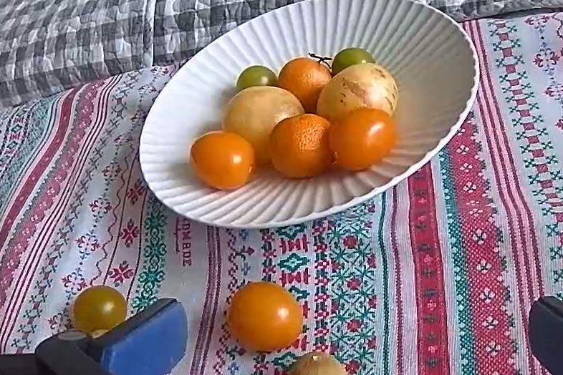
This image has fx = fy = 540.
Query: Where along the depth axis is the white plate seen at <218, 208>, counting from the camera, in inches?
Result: Roughly 11 inches.
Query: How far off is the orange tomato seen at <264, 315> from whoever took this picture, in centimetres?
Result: Roughly 24 centimetres from the viewpoint.
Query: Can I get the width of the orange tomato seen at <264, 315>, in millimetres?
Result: Around 37 millimetres, I'd say.
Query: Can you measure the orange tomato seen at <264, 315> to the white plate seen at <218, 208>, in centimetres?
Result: My estimate is 7 centimetres.
